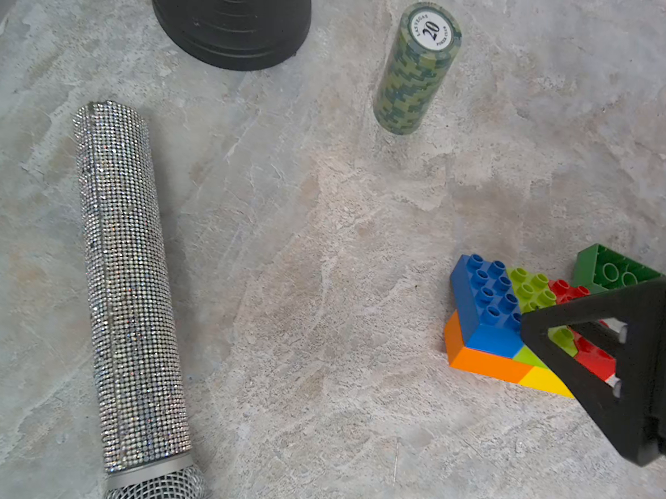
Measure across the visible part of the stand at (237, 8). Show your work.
Actual span: about 10.9 cm
Opposite edges: (153, 8), (311, 8)
Apparent span = 311 - 153 = 158 px
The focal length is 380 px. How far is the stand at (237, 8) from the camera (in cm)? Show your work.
Distance from the camera = focal length * actual span / apparent span = 380 * 10.9 / 158 = 26.2 cm
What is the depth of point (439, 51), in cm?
22.6
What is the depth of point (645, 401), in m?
0.142
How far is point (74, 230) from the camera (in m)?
0.226
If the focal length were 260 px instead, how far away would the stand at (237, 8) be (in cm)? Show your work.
Distance from the camera = focal length * actual span / apparent span = 260 * 10.9 / 158 = 17.9 cm
